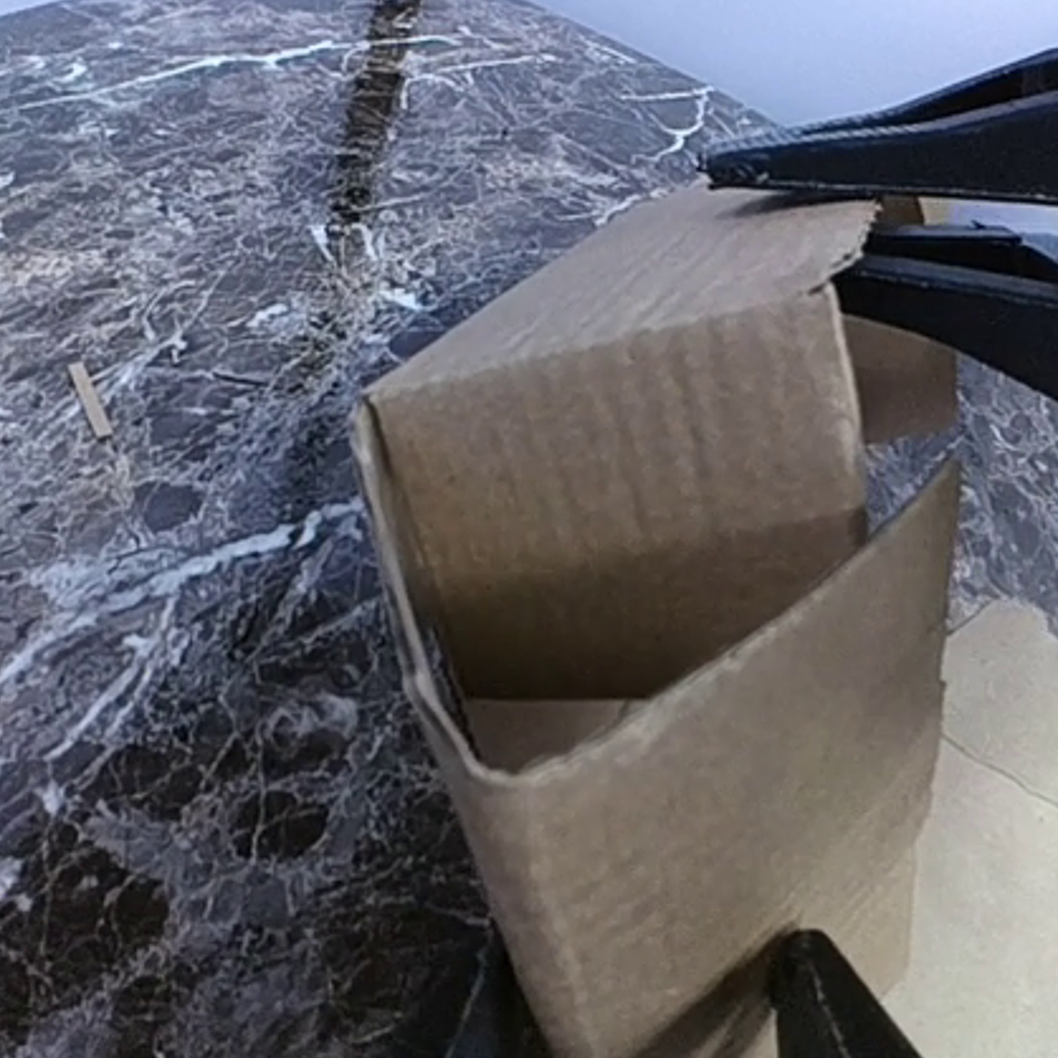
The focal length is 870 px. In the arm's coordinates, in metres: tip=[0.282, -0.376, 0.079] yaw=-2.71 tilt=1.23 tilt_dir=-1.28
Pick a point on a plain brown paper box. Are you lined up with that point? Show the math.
Plain brown paper box: at (687, 750)
Spot straight below the gripper: (655, 972)
Error right in the image ≈ -0.014 m (measured in the arm's xy plane; from this camera angle, the point appears right of the landing spot)
Error up in the image ≈ 0.005 m
Image right, in the arm's axes = (cos(yaw), sin(yaw)) = (cos(-2.71), sin(-2.71)) = (-0.908, -0.418)
Image up, in the arm's axes = (-sin(yaw), cos(yaw)) = (0.418, -0.908)
Move = error right × image right + error up × image up = -0.014 × (-0.908, -0.418) + 0.005 × (0.418, -0.908) = (0.015, 0.001) m
Target = tip + move = (0.282, -0.376) + (0.015, 0.001) = (0.297, -0.375) m
Distance to move = √(0.015² + 0.001²) = 0.015 m
Lined up (within 0.02 m)? 0.015 < 0.02, so yes
